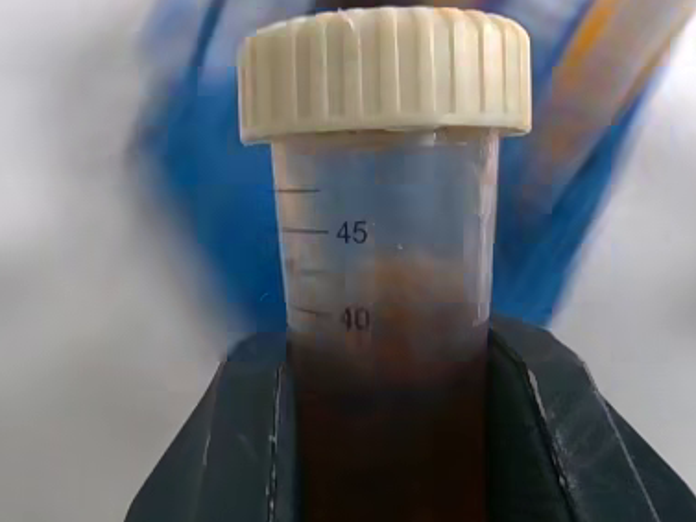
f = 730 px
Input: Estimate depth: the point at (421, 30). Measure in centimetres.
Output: about 7.5 cm
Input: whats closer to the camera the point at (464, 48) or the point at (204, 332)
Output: the point at (464, 48)
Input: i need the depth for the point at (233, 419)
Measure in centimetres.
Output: about 7.2 cm
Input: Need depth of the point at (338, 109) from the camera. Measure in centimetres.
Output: about 7.6 cm
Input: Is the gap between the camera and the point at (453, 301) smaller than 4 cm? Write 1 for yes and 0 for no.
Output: 0
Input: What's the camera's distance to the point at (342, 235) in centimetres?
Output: about 8.0 cm
